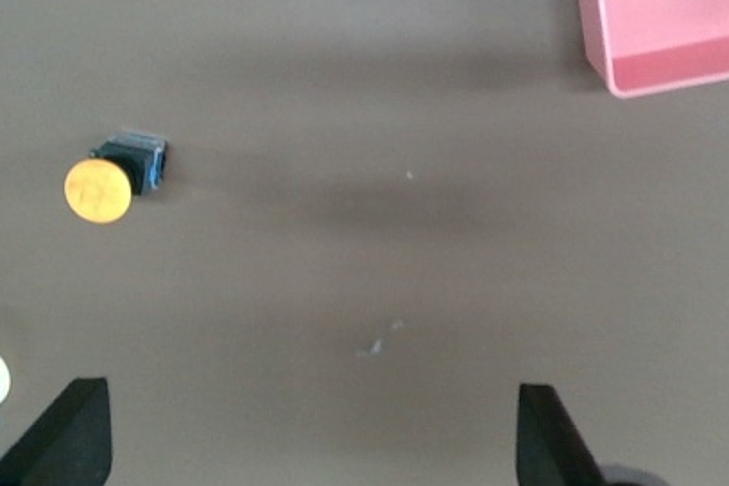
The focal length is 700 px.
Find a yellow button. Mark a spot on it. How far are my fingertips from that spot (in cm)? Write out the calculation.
Where the fingertips would meet: at (320, 400), depth ≈ 16.4 cm
Yellow button: at (97, 189), depth ≈ 40.7 cm
Forward = object depth − fingertip depth = 40.7 − 16.4 = 24.3 cm
Right of the fingertips ≈ -14.7 cm
Down from the fingertips ≈ -3.6 cm
Distance = √(forward² + right² + down²) = √(24.3² + (-14.7)² + (-3.6)²) = 28.6 cm
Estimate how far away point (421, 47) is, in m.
0.454
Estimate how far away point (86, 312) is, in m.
0.515
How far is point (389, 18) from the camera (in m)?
0.450
